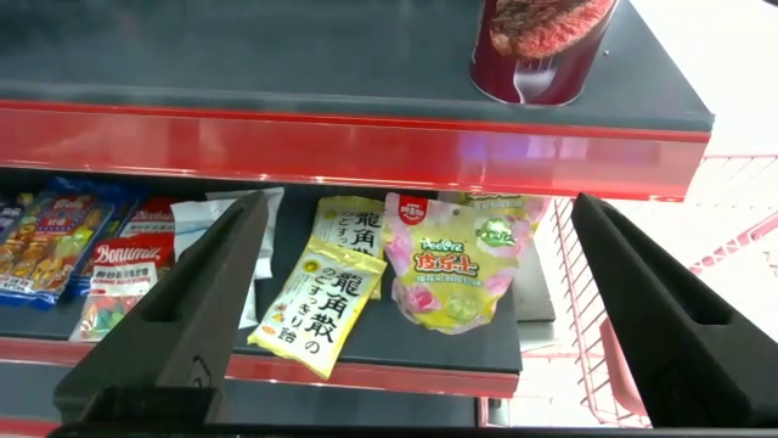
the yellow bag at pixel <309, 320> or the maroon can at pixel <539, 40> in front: The maroon can
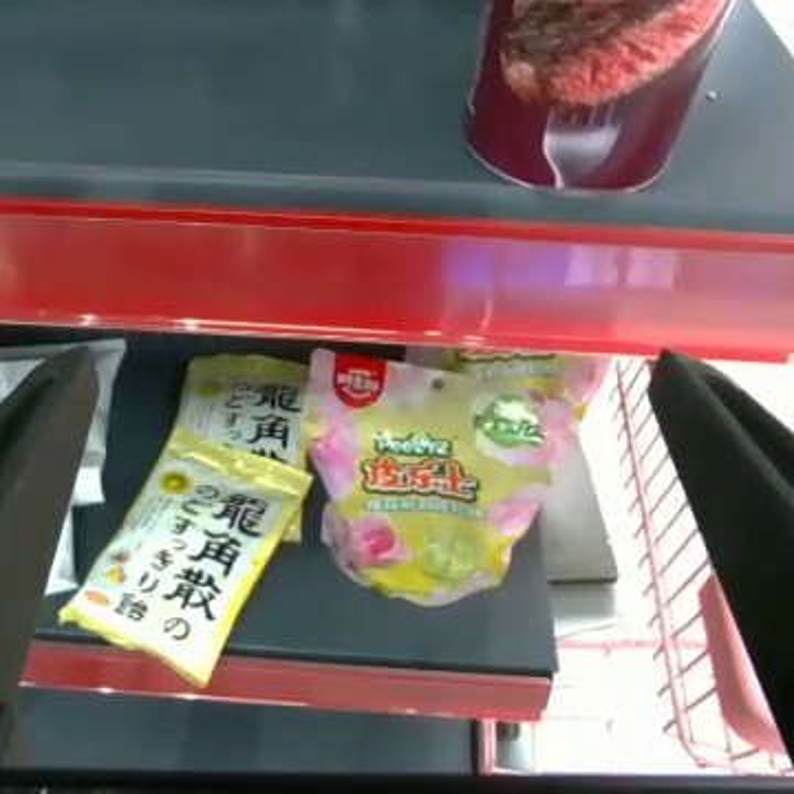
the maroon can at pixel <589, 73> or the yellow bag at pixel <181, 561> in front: The maroon can
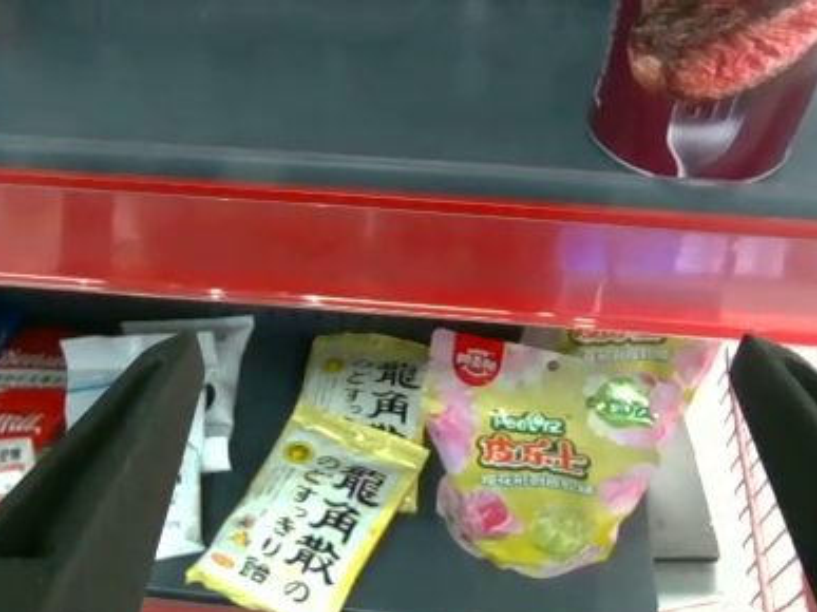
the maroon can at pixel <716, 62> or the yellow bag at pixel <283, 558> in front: The maroon can
